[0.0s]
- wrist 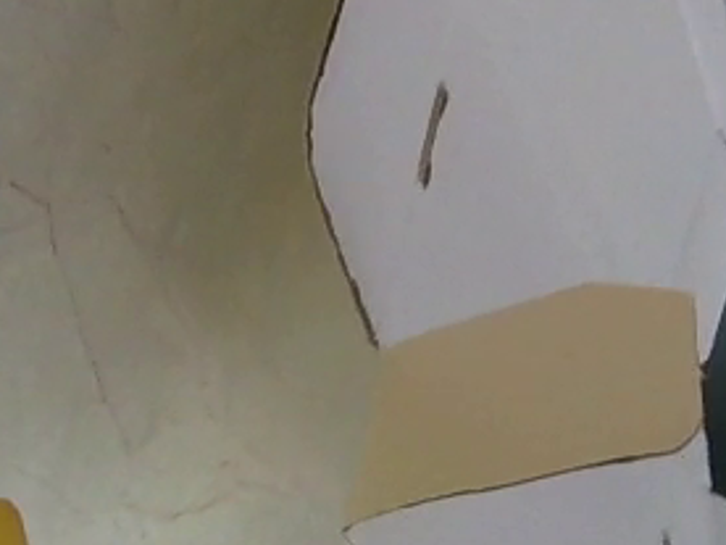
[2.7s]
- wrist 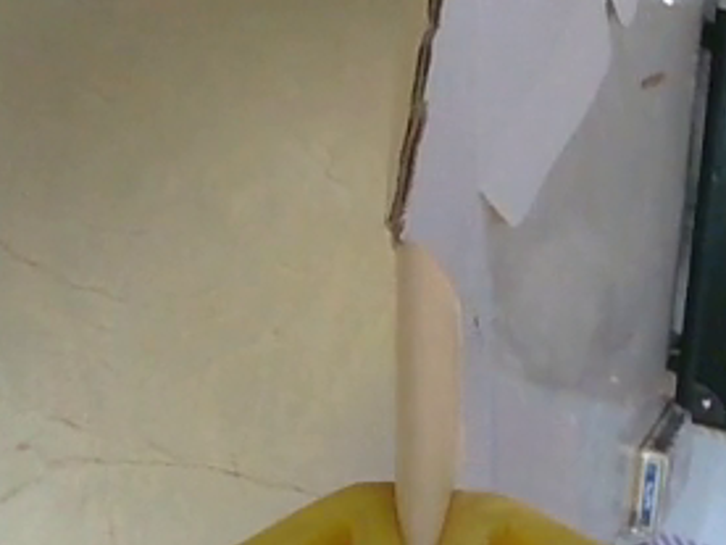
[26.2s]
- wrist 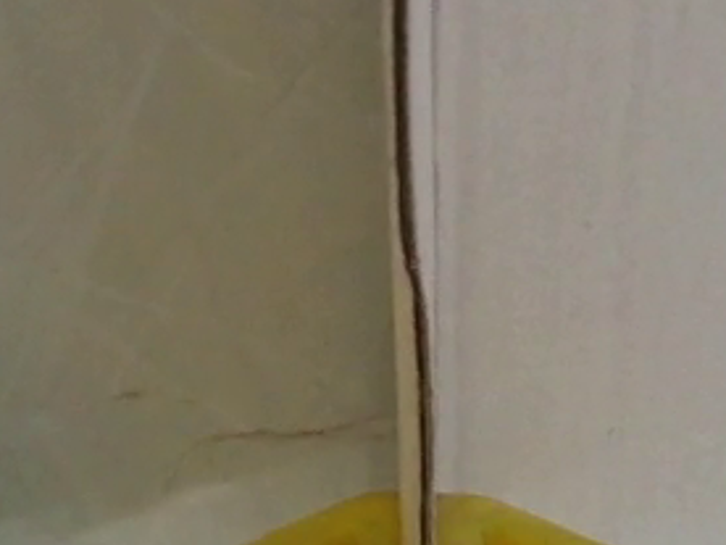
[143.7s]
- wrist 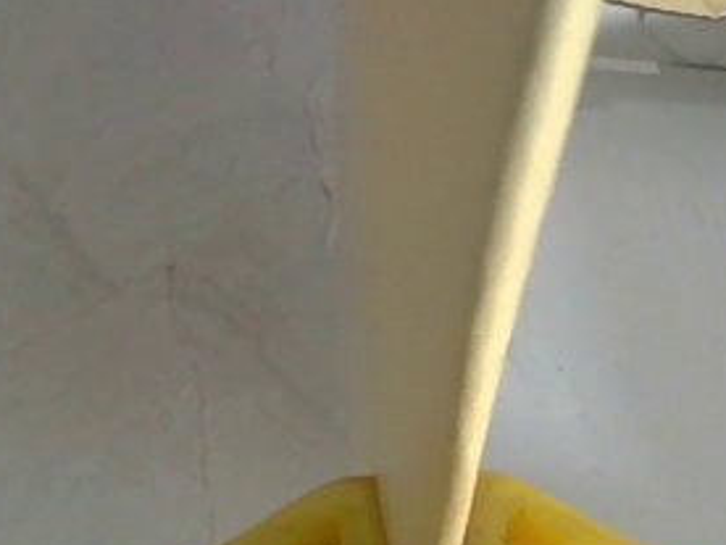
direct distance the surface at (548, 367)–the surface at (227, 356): 8.7 centimeters
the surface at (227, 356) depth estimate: 28.7 centimeters
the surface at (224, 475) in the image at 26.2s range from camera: 10.6 centimeters
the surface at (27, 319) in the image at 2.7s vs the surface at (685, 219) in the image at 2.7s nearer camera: the surface at (27, 319) in the image at 2.7s
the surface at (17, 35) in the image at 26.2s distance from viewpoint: 8.6 centimeters
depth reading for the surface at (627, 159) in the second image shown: 52.8 centimeters
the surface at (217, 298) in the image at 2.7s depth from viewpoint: 24.5 centimeters
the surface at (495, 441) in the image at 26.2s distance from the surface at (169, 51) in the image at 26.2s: 5.5 centimeters
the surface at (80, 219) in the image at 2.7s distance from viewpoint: 20.1 centimeters
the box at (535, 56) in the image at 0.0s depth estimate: 35.6 centimeters
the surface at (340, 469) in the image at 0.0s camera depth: 31.0 centimeters
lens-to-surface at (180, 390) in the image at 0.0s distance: 23.4 centimeters
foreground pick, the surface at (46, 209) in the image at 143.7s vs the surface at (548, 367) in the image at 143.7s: the surface at (548, 367) in the image at 143.7s
